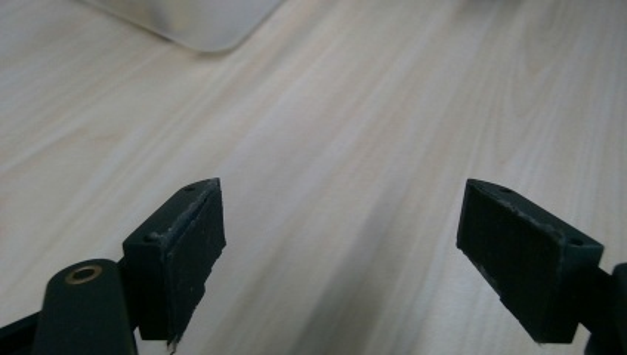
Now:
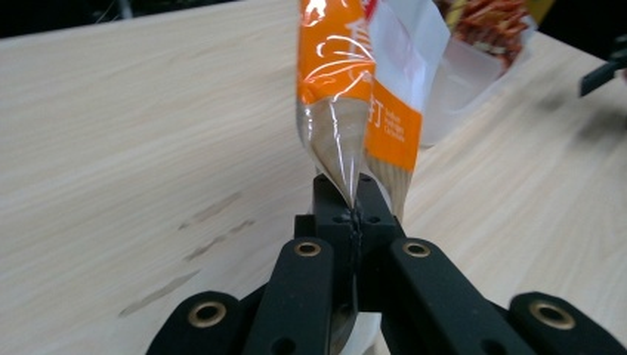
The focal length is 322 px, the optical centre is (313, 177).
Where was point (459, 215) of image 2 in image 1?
[273, 161]
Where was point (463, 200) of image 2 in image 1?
[283, 131]
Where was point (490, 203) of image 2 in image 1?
[329, 123]
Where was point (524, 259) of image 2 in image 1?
[380, 208]
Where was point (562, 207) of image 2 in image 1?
[443, 98]
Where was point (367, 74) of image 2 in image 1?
out of view
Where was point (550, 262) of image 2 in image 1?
[423, 199]
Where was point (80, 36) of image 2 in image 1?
out of view
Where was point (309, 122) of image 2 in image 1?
moved
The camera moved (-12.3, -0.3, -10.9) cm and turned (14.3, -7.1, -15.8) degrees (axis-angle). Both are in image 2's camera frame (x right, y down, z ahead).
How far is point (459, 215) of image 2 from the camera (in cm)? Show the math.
Same point in image 1: (273, 161)
Lens distortion: small
With the camera's turn undone = (273, 161) rotated by (-14.3, 7.1, 15.8) degrees = (307, 236)
Disparity in x = 307 - 459 = -152 px
Pixels from centre = 307 - 313 = -6 px
Depth = (focal length * move right - pixels from centre * move ahead) / disparity = (322 * (-12.3) - (-6) * (-10.9)) / (-152) = (-3960.6 - 65.4) / (-152) = -4026 / (-152) = 26.5 cm
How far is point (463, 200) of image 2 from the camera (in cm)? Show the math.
Same point in image 1: (283, 131)
Lens distortion: small
With the camera's turn undone = (283, 131) rotated by (-14.3, 7.1, 15.8) degrees = (325, 210)
Disparity in x = 325 - 463 = -138 px
Pixels from centre = 325 - 313 = 12 px
Depth = (focal length * move right - pixels from centre * move ahead) / disparity = (322 * (-12.3) - 12 * (-10.9)) / (-138) = (-3960.6 - (-130.8)) / (-138) = -3829.8 / (-138) = 27.8 cm
